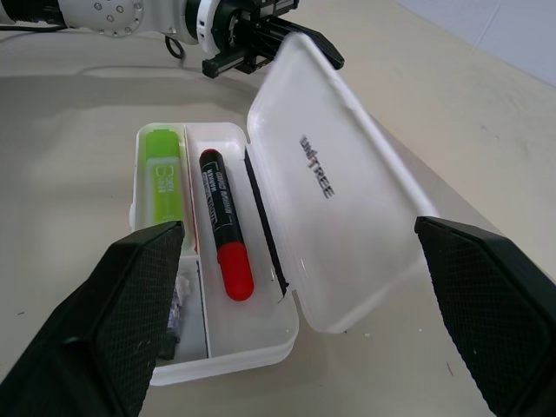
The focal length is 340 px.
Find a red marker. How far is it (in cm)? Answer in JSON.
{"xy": [234, 267], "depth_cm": 20.4}
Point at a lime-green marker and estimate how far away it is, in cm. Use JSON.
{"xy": [165, 199], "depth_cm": 22.6}
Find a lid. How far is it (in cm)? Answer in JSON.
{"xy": [342, 200], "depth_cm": 17.0}
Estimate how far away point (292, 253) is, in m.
0.21
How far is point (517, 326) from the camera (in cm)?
6.1
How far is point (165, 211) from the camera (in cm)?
22.0
